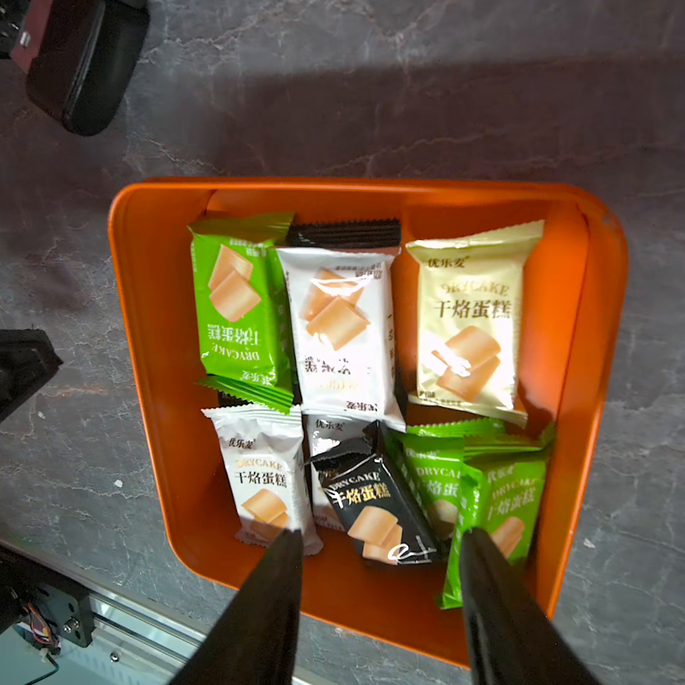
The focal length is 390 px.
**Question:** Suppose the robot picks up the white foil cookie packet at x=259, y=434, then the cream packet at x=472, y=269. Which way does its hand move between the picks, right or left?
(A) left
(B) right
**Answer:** B

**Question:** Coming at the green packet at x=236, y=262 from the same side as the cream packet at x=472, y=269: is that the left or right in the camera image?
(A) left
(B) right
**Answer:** B

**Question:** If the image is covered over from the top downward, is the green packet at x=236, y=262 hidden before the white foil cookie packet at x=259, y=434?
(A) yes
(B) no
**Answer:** A

